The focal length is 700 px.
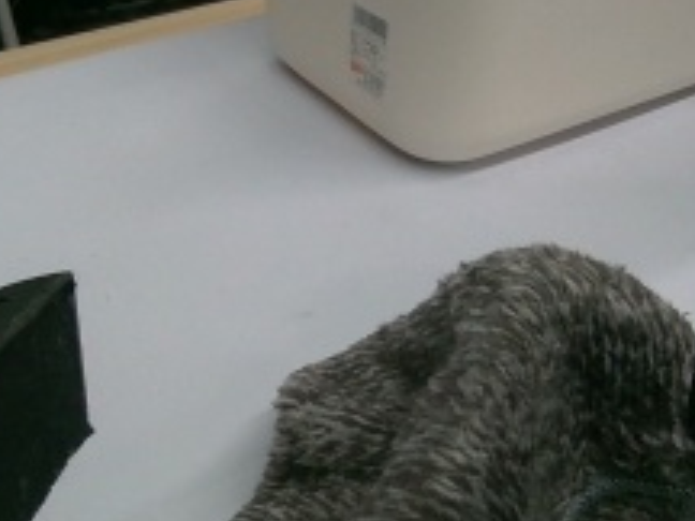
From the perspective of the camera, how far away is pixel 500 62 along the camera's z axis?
28.4 cm

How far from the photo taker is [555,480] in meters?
0.152

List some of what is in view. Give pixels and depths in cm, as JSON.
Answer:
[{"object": "cloth", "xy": [497, 451], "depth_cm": 11.9}]

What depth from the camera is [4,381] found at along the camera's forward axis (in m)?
0.075

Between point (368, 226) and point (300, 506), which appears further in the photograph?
point (368, 226)

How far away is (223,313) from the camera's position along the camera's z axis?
0.805 ft

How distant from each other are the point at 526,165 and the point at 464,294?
17.8cm

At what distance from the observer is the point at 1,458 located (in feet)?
0.244

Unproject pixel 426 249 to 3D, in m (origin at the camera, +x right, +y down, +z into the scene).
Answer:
(0.031, -0.004, 0.275)

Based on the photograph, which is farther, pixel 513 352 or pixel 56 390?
pixel 513 352

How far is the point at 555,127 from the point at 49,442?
0.290m

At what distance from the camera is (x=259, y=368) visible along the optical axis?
0.226m

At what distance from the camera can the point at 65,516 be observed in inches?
7.23

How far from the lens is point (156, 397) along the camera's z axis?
0.707 feet

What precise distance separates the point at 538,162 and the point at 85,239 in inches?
7.98

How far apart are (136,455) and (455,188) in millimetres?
176

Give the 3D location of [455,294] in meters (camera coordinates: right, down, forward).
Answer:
(0.025, 0.008, 0.165)

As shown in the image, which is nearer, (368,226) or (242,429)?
(242,429)
